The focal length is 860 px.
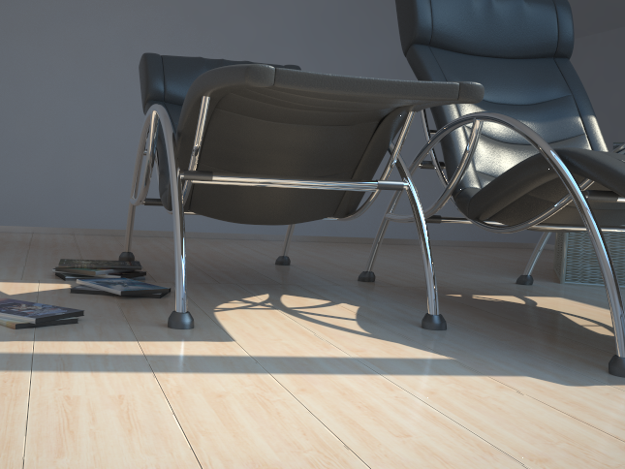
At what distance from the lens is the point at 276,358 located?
6.67ft

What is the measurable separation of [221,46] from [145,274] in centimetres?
263

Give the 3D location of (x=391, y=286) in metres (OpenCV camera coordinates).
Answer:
(0.33, 0.21, 3.59)

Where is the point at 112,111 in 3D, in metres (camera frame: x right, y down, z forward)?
(-1.27, -0.78, 5.42)

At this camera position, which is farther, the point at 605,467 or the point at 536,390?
the point at 536,390

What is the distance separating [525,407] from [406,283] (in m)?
2.01

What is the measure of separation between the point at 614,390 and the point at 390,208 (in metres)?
1.65

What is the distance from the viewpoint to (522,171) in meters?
2.60

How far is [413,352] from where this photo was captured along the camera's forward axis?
220 cm

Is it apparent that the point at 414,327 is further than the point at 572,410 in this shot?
Yes

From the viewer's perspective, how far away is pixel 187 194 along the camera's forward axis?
2.75m

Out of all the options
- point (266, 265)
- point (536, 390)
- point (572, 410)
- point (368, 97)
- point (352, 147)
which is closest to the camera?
point (572, 410)

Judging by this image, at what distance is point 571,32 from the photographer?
11.8 feet

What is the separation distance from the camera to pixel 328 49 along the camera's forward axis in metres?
5.81

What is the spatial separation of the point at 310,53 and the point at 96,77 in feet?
4.69

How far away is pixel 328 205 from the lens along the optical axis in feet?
10.2

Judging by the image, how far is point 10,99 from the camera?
5.23 metres

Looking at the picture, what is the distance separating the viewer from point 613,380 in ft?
6.60

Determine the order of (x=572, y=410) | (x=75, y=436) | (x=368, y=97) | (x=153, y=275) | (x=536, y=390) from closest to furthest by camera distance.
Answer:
(x=75, y=436) → (x=572, y=410) → (x=536, y=390) → (x=368, y=97) → (x=153, y=275)

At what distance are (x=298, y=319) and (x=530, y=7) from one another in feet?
5.89

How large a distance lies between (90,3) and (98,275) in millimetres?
2718

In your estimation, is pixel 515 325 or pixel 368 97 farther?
pixel 515 325

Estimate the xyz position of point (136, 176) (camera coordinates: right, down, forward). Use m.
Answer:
(-0.76, -0.25, 3.67)
